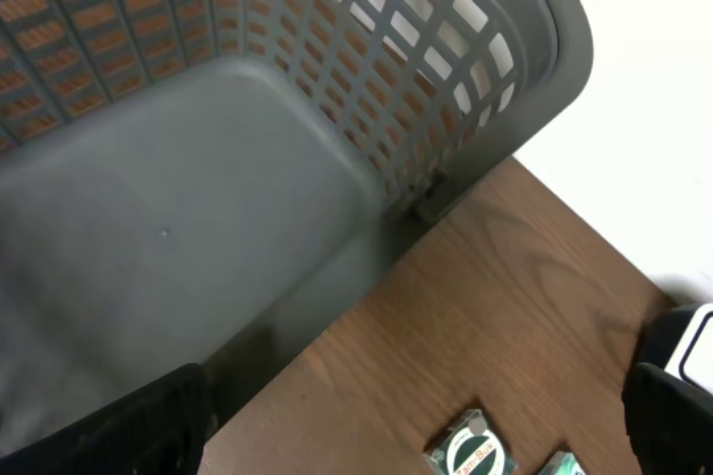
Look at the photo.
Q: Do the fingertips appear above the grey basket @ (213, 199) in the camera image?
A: No
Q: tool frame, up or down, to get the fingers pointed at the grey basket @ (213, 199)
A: Down
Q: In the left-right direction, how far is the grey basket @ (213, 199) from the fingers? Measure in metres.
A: Left by 0.173 m
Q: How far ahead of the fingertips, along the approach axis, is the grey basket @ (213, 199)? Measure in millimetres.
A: 273 mm
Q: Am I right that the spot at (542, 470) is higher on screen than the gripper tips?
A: No
